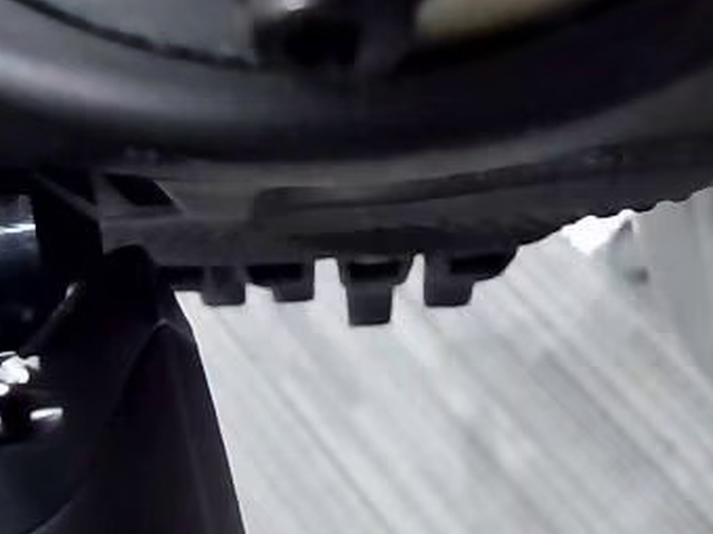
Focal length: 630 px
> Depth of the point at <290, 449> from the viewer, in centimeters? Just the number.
93.5
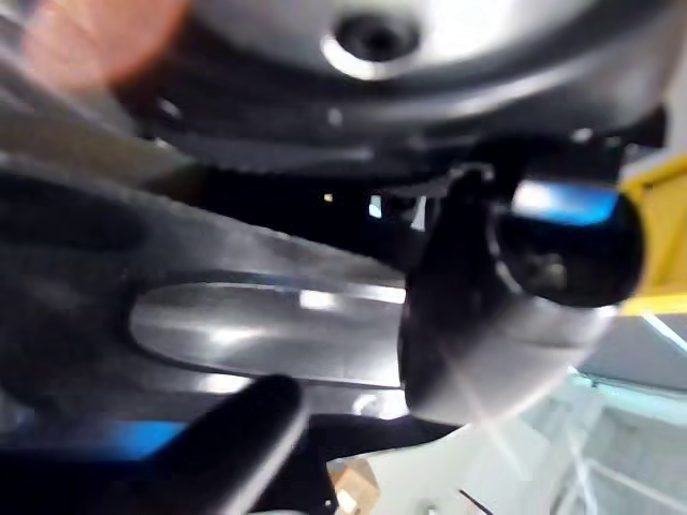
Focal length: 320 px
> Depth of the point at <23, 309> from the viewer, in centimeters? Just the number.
9.4
